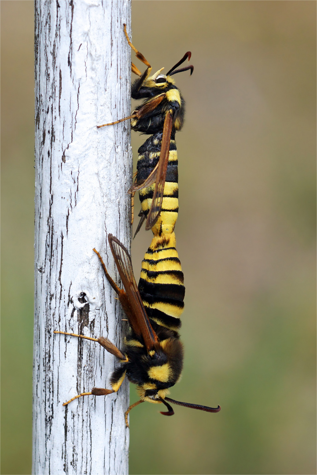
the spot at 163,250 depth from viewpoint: 0.094 m
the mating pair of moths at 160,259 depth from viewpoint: 0.093 m
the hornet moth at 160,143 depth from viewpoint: 0.095 m
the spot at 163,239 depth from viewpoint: 0.095 m
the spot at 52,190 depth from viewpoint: 0.078 m
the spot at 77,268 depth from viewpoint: 0.078 m
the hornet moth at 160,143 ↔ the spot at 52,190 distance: 0.023 m
